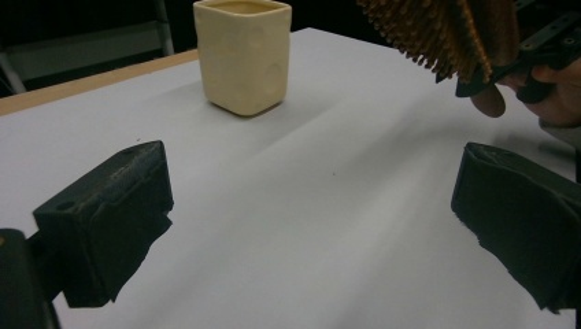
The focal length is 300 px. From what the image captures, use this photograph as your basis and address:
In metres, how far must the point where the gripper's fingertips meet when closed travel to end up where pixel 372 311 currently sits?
0.11

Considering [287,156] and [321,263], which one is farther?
[287,156]

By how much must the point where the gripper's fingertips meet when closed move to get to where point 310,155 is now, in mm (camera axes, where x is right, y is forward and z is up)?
(10, 183, 11)

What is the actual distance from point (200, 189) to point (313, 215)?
0.10m

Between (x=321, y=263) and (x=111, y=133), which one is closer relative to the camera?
(x=321, y=263)

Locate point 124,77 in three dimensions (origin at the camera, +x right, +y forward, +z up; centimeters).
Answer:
(-25.0, 44.4, 13.1)

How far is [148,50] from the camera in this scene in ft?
5.56

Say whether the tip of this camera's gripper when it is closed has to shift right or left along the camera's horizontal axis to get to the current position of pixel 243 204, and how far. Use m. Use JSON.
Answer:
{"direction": "left", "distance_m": 0.047}

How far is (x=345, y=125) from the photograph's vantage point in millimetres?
345

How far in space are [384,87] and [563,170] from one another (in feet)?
0.76

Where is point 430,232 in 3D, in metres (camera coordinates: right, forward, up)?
(0.107, 0.225, -0.051)

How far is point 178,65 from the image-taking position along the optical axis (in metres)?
0.47

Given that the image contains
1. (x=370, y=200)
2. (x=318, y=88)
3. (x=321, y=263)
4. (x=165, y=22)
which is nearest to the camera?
(x=321, y=263)

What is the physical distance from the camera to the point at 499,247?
0.08 meters

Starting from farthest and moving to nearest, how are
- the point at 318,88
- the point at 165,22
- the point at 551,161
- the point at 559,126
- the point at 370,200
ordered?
the point at 165,22
the point at 318,88
the point at 551,161
the point at 559,126
the point at 370,200

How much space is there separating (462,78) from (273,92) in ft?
0.67

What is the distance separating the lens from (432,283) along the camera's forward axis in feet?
0.63

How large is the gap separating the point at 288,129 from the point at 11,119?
0.966 feet

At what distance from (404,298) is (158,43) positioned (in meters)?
1.91

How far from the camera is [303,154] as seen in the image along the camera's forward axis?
29.6cm

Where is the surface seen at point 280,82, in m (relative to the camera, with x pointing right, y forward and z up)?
(-0.012, 0.348, 0.096)

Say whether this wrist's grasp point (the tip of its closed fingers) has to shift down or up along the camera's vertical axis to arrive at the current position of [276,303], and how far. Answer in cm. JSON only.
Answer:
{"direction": "down", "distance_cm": 8.0}

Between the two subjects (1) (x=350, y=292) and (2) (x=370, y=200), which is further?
(2) (x=370, y=200)

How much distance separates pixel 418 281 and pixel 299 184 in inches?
4.62

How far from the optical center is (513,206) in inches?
2.84

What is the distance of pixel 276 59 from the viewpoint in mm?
323

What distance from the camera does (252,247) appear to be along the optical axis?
0.20 m
